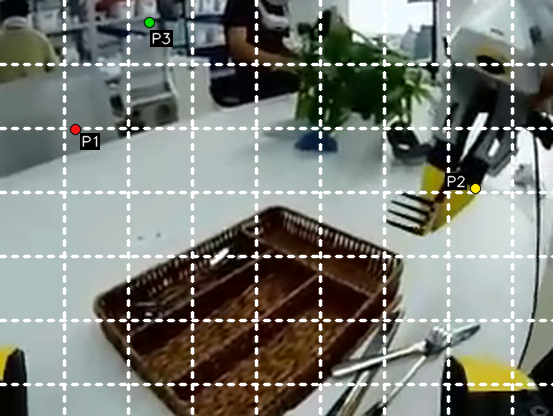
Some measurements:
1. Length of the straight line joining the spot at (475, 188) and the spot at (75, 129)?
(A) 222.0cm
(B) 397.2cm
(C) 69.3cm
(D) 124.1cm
D
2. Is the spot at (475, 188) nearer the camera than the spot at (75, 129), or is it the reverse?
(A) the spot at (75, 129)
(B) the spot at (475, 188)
B
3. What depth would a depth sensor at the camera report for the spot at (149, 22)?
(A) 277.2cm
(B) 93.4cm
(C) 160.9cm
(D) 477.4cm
D
